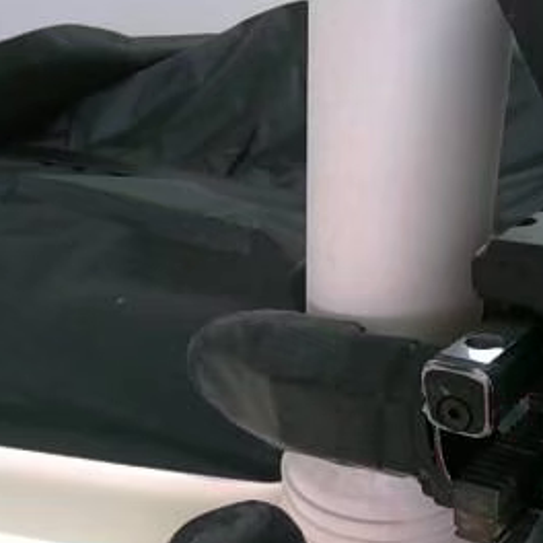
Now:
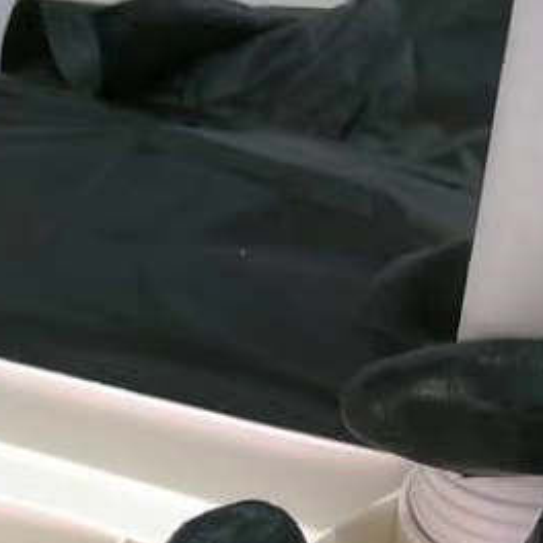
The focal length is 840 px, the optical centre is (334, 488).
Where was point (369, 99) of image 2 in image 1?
[257, 131]
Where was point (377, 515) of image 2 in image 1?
out of view
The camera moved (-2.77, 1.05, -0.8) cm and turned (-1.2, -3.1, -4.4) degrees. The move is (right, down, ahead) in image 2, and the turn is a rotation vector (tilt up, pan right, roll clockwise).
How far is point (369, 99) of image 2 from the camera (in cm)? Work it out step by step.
Same point in image 1: (257, 131)
Lens distortion: small
Corrected for the turn = (257, 131) rotated by (1.2, 3.1, 4.4) degrees = (331, 108)
Shift in x = 331 - 369 = -38 px
Pixels from centre = 331 - 334 = -3 px
Depth = (focal length * move right - pixels from centre * move ahead) / shift = (840 * (-2.77) - (-3) * (-0.8)) / (-38) = (-2326.8 - 2.4) / (-38) = -2329.2 / (-38) = 61.3 cm
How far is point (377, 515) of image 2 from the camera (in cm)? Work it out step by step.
Same point in image 1: out of view, so can't triangulate
Depth by eye: about 22.2 cm
